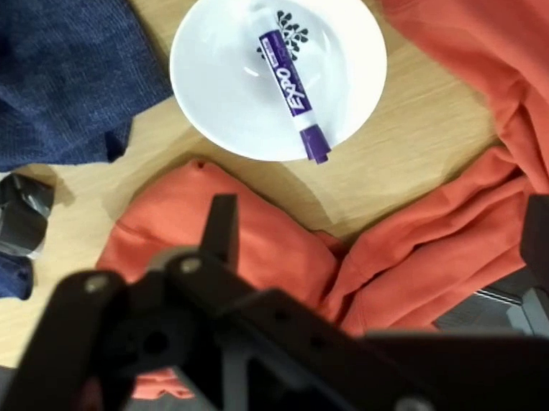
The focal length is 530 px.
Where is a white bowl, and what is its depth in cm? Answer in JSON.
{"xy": [226, 88], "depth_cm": 41.1}
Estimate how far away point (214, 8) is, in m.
0.359
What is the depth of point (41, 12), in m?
0.393
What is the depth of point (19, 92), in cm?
40.2
